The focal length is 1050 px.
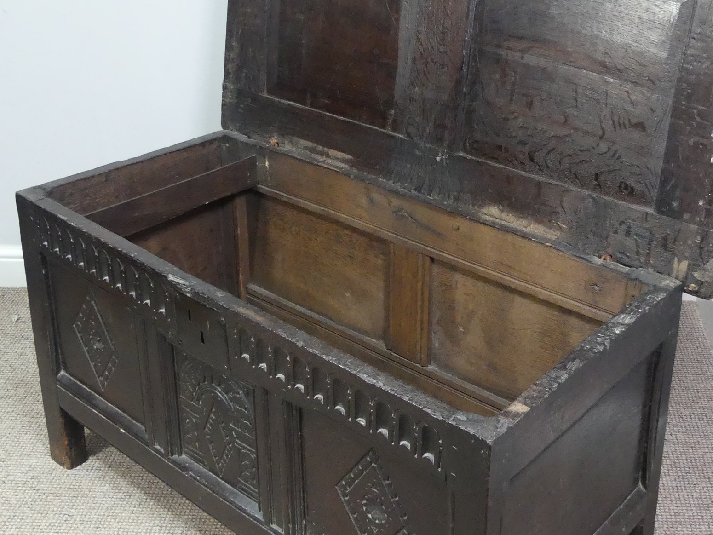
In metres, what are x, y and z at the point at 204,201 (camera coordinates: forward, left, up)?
(2.17, 0.31, 0.14)

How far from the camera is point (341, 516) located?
1.59 metres

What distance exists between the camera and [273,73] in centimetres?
217

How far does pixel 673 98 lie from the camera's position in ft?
5.18

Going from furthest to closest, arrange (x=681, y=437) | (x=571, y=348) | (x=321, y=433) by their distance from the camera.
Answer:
(x=681, y=437)
(x=571, y=348)
(x=321, y=433)

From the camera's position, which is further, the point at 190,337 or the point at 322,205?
the point at 322,205

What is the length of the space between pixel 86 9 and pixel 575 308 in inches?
56.5

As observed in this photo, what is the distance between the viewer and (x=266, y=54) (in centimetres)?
216

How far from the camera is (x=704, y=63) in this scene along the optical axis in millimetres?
1535

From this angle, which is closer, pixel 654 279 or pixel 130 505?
pixel 654 279

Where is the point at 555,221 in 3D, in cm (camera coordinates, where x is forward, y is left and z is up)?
(176, -34, 8)

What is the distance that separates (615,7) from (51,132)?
5.20ft

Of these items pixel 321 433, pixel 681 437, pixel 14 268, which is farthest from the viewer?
pixel 14 268

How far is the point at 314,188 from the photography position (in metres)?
2.15

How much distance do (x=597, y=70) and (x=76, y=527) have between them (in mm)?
1279

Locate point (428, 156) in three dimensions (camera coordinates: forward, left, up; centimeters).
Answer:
(192, -13, 20)

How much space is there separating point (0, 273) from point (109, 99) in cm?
61

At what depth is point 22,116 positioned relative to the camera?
2.67 metres

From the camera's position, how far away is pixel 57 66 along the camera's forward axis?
2.60 meters

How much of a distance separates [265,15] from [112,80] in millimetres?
623

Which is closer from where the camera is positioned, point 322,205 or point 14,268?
point 322,205

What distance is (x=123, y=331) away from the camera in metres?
1.88

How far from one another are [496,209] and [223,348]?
0.55m
